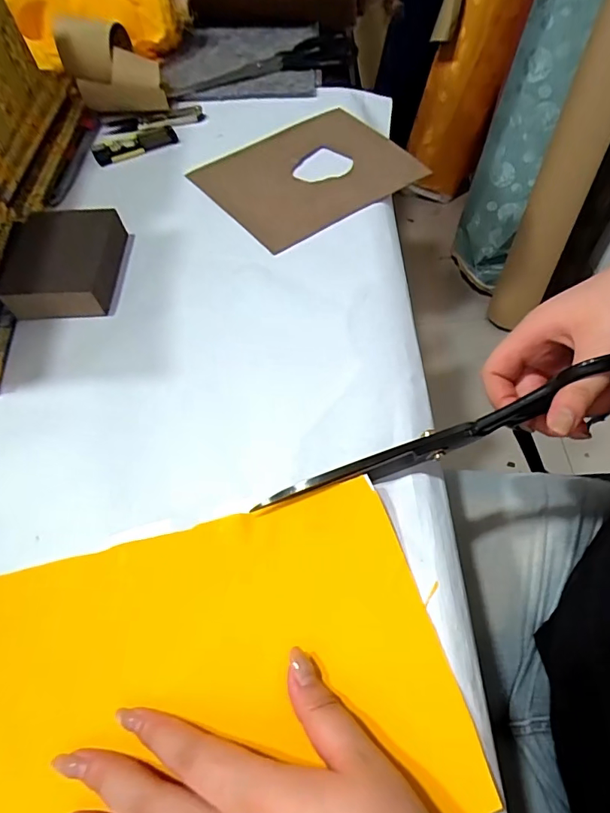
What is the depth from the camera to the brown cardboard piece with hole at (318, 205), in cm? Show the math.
Edge pixels: (187, 177), (427, 172)
Physical size parallel to the image plane ~ 23.7 cm
Apparent size = sqrt((427 - 187)**2 + (177 - 172)**2) = 240 px
Focal length ~ 470 px
Distance from the camera = focal length * physical size / apparent size = 470 * 23.7 / 240 = 46.4 cm
